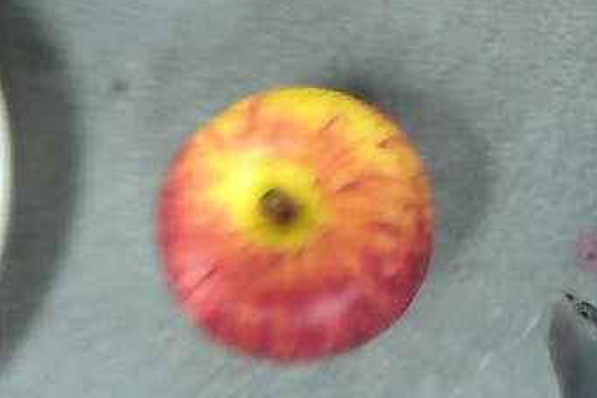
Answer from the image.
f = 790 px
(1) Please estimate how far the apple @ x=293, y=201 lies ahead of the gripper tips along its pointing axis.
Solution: Estimated 2.2 in.
